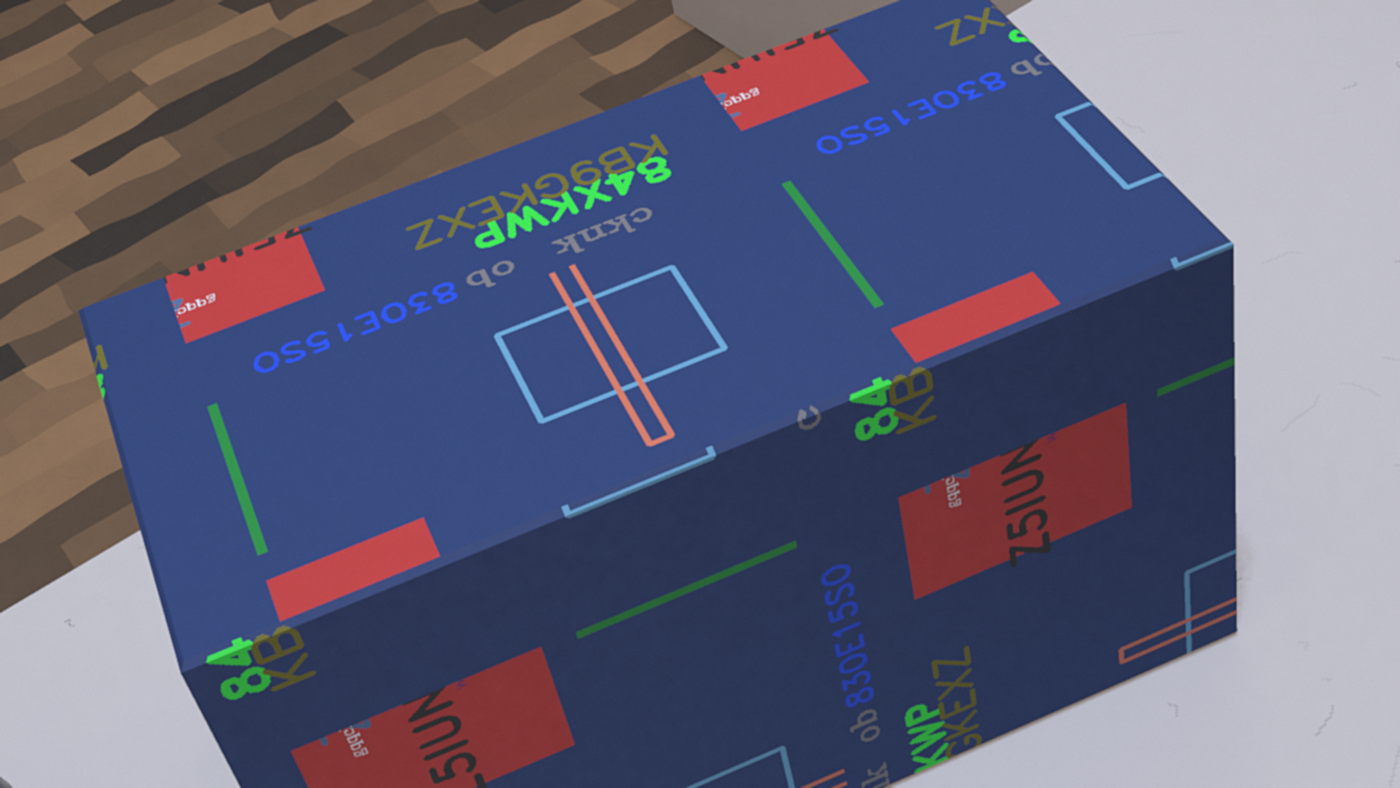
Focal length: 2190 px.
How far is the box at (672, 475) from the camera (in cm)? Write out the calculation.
Actual span ≈ 12.8 cm
Edge pixels: (177, 662), (1233, 265)
Span in the image = sqrt((1233 - 177)^2 + (662 - 265)^2) = 1128 px
Distance = focal length * actual span / span in the image = 2190 * 12.8 / 1128 = 24.9 cm
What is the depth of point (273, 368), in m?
0.266
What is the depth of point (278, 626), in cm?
23.5
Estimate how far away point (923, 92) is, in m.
0.284
